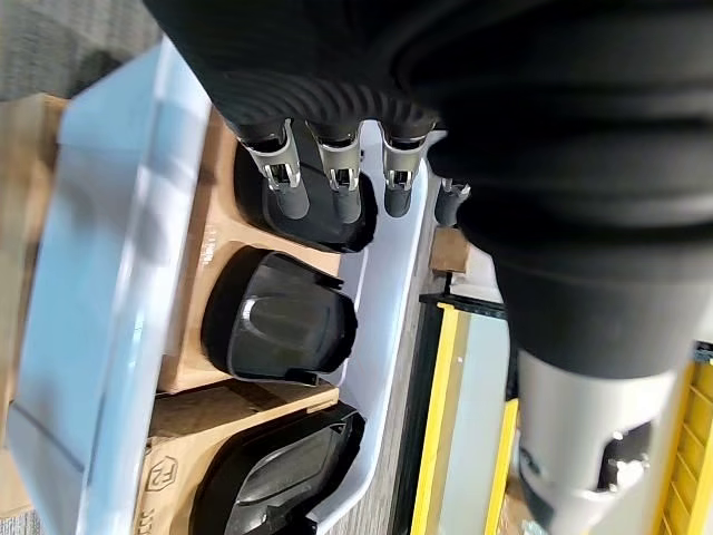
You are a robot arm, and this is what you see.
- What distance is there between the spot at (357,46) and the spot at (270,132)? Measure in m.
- 0.057 m
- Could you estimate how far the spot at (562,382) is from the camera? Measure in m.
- 0.061 m
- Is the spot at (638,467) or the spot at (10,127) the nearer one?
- The spot at (638,467)
